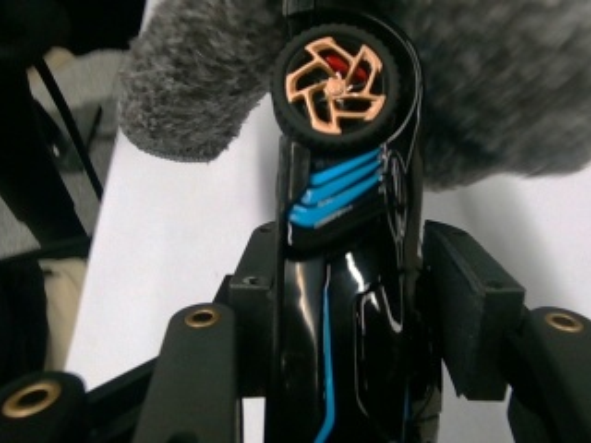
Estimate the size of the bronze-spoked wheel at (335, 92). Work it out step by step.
Actual size ~ 2.4 cm
Endpoints: (335, 24), (335, 150)
Apparent size = 150 - 24 = 126 px
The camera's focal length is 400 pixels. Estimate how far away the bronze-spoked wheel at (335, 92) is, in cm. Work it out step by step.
Depth = focal length * actual size / apparent size = 400 * 2.4 / 126 = 7.6 cm
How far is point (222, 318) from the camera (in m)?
0.067
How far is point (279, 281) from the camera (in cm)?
7.3
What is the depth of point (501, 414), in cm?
15.5
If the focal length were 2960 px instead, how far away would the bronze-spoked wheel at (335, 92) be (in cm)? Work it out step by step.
Depth = focal length * actual size / apparent size = 2960 * 2.4 / 126 = 56.4 cm
